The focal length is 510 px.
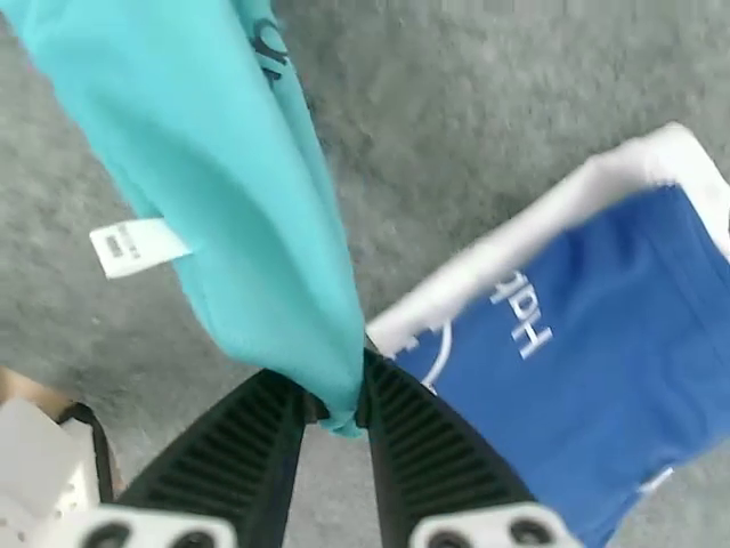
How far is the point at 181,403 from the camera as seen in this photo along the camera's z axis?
26.1 centimetres

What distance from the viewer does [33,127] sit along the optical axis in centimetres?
21.0

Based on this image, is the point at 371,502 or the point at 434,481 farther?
the point at 371,502

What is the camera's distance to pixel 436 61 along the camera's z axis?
0.744 ft

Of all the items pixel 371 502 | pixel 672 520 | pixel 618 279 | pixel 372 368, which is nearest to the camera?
pixel 372 368

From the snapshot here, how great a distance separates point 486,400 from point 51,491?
0.198 m

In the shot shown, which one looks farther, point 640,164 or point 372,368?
point 640,164

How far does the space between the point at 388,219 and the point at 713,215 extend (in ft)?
0.516

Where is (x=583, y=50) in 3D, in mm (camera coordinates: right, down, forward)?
(95, -102, 236)

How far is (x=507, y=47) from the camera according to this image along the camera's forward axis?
230 mm

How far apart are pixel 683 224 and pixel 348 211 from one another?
0.497ft

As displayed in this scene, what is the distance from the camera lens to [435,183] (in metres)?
0.244

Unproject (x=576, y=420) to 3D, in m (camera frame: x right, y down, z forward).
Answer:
(0.098, 0.071, 0.252)

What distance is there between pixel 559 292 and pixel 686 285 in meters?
0.055

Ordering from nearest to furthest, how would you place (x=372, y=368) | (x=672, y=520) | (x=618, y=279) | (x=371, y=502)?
1. (x=372, y=368)
2. (x=618, y=279)
3. (x=371, y=502)
4. (x=672, y=520)

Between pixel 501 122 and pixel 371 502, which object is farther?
pixel 371 502

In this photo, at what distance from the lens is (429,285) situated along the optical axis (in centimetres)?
24.8

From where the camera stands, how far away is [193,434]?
0.311 feet

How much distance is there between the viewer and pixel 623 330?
0.243 metres

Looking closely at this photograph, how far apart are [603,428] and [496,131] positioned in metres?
0.151

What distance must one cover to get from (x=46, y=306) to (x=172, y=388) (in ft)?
0.225

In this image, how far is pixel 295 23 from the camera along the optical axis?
0.213m

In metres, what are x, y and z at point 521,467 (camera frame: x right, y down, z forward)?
(0.072, 0.095, 0.255)
